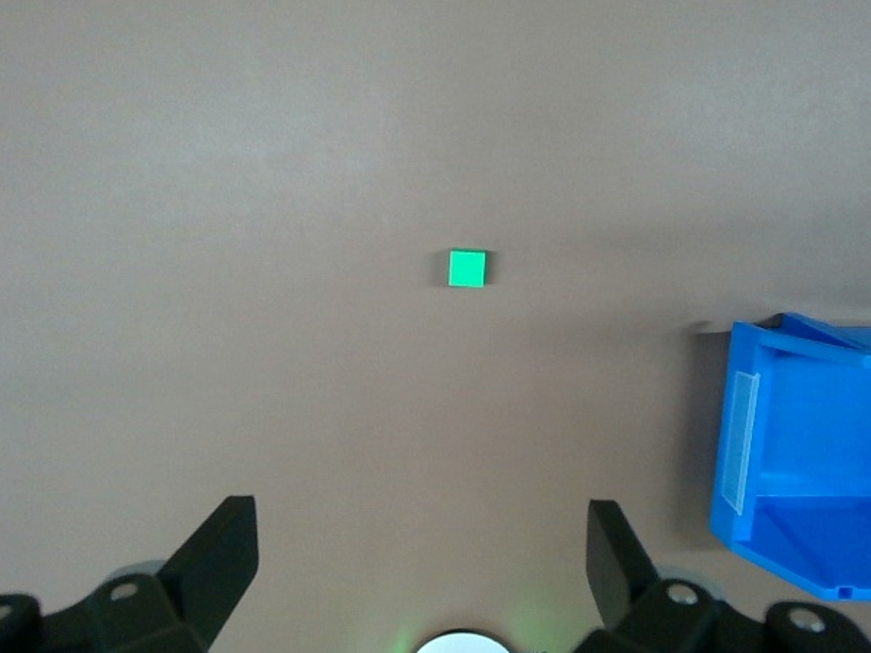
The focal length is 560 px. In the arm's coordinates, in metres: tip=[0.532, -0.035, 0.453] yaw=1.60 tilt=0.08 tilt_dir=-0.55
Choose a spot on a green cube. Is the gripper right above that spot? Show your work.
Green cube: at (469, 261)
Going straight down, the gripper lands at: (469, 313)
Error right in the picture ≈ 0.003 m
Error up in the picture ≈ 0.058 m
Picture right, in the arm's axes = (cos(yaw), sin(yaw)) = (cos(1.60), sin(1.60)) = (-0.029, 1.000)
Picture up, in the arm's axes = (-sin(yaw), cos(yaw)) = (-1.000, -0.029)
Move = error right · picture right + error up · picture up = 0.003 · (-0.029, 1.000) + 0.058 · (-1.000, -0.029) = (-0.058, 0.001) m
New position = tip + move = (0.532, -0.035) + (-0.058, 0.001) = (0.474, -0.034) m
Length of the move = √((-0.058)² + 0.001²) = 0.058 m
Lined up (within 0.02 m)? 0.058 ≥ 0.02, so no
